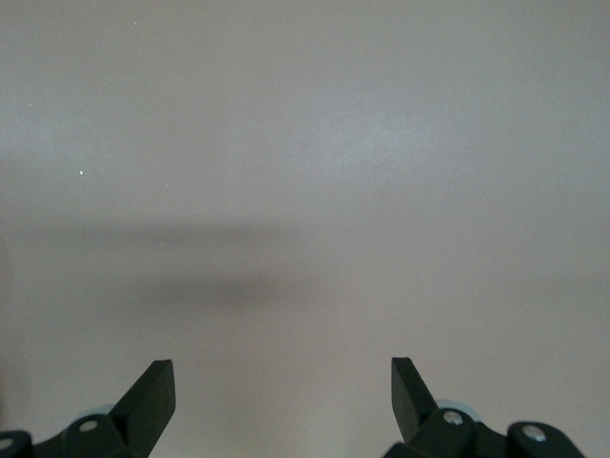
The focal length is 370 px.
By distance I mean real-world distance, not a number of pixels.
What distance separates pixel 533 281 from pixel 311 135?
1.259ft

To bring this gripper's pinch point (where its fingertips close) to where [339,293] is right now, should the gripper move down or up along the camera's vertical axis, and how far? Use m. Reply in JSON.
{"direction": "down", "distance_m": 0.031}

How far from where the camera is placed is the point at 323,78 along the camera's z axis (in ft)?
1.611

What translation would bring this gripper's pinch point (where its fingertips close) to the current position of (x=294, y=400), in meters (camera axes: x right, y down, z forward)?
(-0.008, 0.198, 0.394)

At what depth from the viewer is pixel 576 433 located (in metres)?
0.569

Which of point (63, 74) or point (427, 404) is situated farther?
point (63, 74)

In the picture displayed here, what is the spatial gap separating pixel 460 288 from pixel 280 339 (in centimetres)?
27.3

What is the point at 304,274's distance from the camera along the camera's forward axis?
530 mm

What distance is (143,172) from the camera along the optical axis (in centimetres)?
50.8

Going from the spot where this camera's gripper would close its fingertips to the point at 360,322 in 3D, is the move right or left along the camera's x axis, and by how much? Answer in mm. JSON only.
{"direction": "right", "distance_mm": 89}

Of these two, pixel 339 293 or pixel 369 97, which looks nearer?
pixel 369 97

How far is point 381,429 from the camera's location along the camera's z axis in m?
0.566

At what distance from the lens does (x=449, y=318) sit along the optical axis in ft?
1.773

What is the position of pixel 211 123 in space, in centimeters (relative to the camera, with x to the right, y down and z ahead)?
(-13.1, -14.5, 49.9)

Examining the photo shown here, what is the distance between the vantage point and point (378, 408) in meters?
0.561

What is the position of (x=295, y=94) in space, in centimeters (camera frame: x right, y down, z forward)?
(-1.5, -18.2, 49.4)

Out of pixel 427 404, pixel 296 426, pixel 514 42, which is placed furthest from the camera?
pixel 296 426

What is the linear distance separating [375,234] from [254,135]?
21.7 centimetres

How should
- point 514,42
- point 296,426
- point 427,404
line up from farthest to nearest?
point 296,426, point 514,42, point 427,404

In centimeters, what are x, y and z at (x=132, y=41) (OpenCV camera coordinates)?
(-23.2, -25.0, 48.3)

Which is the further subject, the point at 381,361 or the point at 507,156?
the point at 381,361

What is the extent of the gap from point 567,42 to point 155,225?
2.001ft

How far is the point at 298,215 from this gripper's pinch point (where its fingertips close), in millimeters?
363

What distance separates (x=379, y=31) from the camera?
1.583 feet

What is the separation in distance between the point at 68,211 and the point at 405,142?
1.576 ft

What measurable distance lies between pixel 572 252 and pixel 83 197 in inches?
27.56

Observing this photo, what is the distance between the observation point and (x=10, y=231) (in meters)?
0.518
